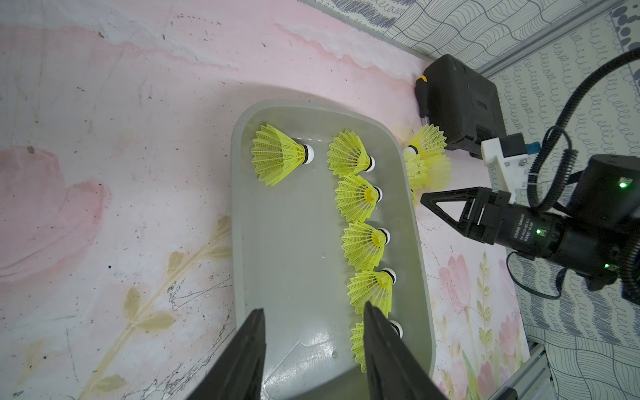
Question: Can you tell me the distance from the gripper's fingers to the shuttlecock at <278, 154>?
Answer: About 7.6 inches

